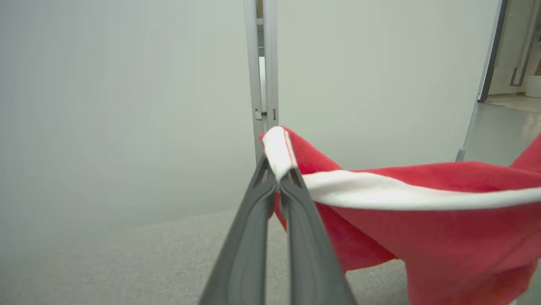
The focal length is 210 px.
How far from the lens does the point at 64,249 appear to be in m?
0.294

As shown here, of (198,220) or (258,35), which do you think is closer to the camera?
(198,220)

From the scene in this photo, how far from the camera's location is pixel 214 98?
23.70 inches

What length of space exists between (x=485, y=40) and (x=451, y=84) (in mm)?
214

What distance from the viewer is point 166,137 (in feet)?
1.987

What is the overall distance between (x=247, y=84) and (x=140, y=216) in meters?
0.548

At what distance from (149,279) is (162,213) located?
494 mm

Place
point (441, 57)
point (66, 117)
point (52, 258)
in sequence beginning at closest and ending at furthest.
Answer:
1. point (52, 258)
2. point (66, 117)
3. point (441, 57)

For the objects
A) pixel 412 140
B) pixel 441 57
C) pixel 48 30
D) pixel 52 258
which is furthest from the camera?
pixel 412 140

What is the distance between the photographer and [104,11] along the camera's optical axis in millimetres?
468

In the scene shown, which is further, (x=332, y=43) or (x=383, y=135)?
(x=383, y=135)

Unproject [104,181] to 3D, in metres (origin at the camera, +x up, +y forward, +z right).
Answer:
(-0.105, 0.601, -0.495)

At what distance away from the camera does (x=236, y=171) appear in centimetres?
70.3

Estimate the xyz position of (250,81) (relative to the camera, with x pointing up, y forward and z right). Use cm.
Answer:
(19.0, 61.2, -5.7)

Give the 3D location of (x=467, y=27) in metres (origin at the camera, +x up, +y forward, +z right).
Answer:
(0.434, 0.716, 0.723)

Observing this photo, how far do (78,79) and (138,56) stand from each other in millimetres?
161

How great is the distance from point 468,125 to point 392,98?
0.490 meters

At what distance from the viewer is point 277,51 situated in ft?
1.932

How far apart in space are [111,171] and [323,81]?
69.8 centimetres

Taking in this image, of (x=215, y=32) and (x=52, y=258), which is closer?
(x=52, y=258)

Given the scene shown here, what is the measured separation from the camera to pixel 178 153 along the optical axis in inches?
24.83

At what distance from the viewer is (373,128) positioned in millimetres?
763

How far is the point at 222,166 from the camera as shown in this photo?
68.3cm
